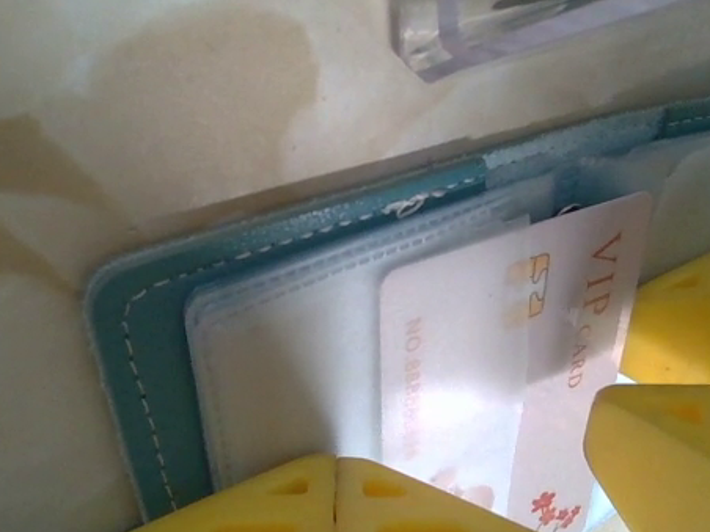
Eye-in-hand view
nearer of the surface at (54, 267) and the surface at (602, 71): The surface at (54, 267)
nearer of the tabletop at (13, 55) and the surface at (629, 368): The tabletop at (13, 55)
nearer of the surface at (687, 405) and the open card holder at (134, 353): The open card holder at (134, 353)
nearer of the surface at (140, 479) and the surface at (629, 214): The surface at (140, 479)
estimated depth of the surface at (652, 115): 10.9 cm
